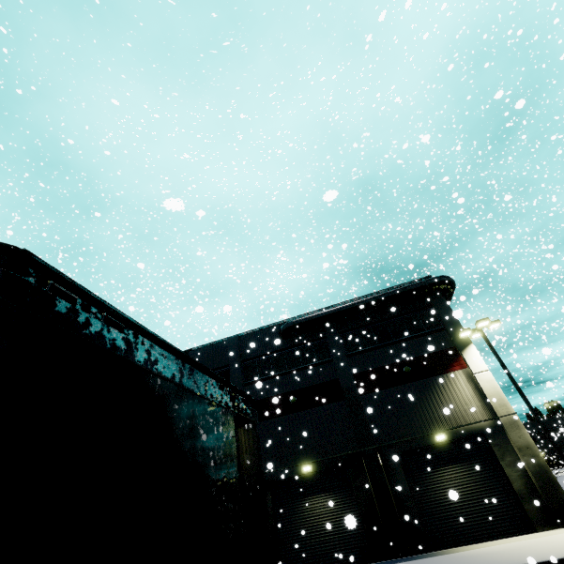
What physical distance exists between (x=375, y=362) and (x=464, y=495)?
8.11m

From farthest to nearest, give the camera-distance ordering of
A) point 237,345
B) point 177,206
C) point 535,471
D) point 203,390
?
1. point 237,345
2. point 535,471
3. point 177,206
4. point 203,390

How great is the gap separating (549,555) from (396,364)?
10.5 metres

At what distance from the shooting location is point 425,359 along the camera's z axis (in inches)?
797

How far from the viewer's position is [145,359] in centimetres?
158

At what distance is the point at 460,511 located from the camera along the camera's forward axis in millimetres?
16145

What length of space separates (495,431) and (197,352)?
69.1 ft

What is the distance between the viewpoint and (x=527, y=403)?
54.9 ft

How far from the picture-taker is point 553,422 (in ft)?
261

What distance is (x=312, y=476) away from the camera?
1882 centimetres

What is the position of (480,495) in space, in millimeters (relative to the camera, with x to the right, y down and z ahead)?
(10443, 11347, 16258)

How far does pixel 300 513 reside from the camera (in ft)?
59.0

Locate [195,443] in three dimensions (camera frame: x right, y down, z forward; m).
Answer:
(-0.52, 0.98, 1.82)

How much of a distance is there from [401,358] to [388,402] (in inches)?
122

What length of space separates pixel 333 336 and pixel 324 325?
1.19 metres

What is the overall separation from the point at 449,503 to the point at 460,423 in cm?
410

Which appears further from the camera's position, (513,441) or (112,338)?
(513,441)

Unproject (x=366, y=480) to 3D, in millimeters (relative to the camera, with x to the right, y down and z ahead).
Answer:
(4856, 11545, 17667)

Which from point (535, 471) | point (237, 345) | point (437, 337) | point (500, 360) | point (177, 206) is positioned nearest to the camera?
point (177, 206)

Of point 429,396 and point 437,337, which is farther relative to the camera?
point 437,337

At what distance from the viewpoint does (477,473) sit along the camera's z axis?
16769 millimetres

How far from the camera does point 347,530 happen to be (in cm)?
1699

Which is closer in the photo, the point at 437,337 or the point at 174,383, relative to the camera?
the point at 174,383
